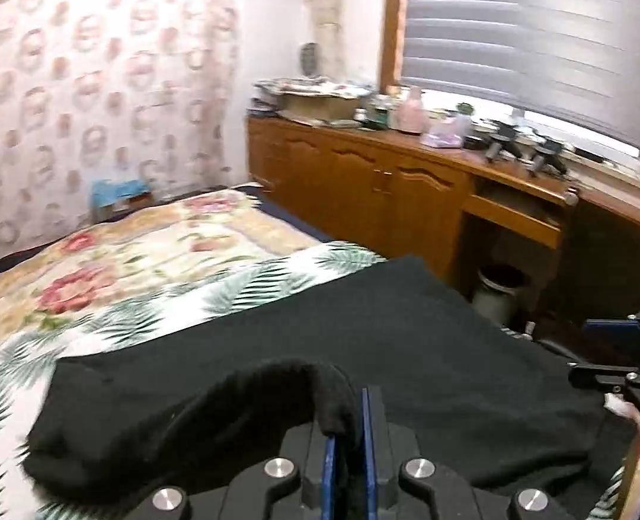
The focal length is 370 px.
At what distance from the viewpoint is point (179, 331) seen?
1.118 feet

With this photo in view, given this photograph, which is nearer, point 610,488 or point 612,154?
point 610,488

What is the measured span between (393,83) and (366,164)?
2.189 feet

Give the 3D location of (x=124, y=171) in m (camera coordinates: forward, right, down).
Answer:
(1.792, -1.098, -0.521)

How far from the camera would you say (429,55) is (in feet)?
5.379

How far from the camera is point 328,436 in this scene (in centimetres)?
8.9

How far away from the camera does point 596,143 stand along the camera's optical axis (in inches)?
45.54

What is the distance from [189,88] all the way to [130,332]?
6.271ft

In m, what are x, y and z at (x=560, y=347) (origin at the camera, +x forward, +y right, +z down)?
(0.804, 0.646, 0.220)

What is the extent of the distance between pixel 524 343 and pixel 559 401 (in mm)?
82

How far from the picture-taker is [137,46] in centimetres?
154.0

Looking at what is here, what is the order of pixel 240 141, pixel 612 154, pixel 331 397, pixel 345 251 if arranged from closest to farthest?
1. pixel 331 397
2. pixel 345 251
3. pixel 612 154
4. pixel 240 141

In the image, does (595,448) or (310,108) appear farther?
(310,108)

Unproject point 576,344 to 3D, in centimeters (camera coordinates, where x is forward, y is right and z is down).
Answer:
(76.6, 67.3, 20.5)

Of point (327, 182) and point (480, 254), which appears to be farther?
point (327, 182)

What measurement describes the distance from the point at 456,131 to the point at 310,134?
2.396ft

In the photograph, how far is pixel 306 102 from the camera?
177.3 cm

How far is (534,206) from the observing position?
112.6 cm

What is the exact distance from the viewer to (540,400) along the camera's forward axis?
0.253 metres

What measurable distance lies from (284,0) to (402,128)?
4.193 ft

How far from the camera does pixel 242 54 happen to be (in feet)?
6.482

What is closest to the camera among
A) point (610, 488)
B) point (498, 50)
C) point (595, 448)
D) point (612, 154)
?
point (610, 488)

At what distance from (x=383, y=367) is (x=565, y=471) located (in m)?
0.178
